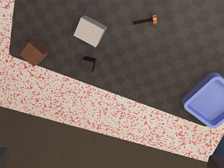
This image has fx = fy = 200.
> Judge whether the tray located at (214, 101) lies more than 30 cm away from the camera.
yes
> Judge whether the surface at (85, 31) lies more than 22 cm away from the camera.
yes
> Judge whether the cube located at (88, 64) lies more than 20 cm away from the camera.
yes
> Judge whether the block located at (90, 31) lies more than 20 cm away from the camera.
yes
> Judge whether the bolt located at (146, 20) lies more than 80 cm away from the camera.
no
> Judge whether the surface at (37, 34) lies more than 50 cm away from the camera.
no
